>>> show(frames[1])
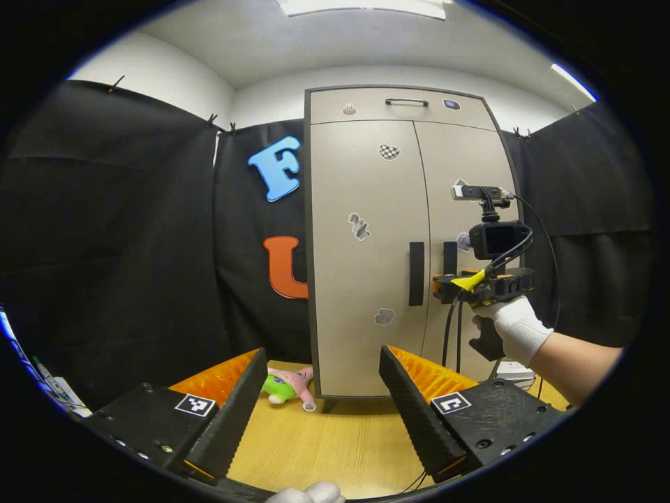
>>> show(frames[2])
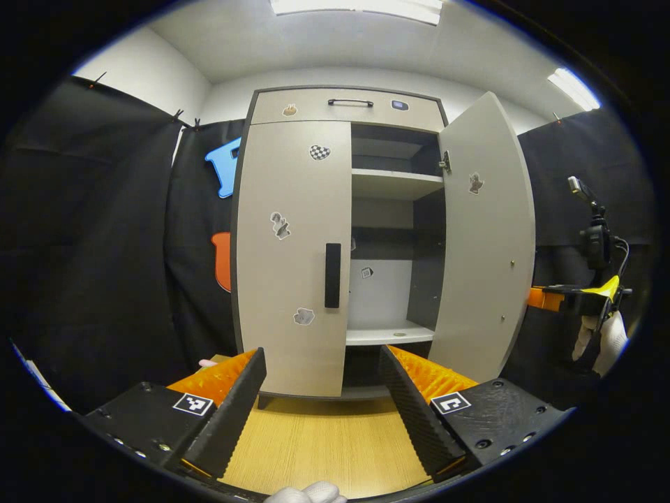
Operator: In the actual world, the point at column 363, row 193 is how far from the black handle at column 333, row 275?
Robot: About 0.35 metres.
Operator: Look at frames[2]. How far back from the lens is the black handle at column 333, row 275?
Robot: Approximately 0.43 metres.
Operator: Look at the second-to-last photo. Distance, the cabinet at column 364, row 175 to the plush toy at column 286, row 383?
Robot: It comes to 0.74 metres.
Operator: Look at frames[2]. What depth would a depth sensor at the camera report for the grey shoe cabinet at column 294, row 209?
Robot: Roughly 0.45 metres.
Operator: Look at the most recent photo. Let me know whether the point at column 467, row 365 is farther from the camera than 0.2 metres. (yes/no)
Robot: Yes
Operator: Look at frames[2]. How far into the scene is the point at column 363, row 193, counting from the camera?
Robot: About 0.65 metres from the camera.
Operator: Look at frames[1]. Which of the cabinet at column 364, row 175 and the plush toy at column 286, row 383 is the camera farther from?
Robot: The more distant is the plush toy.
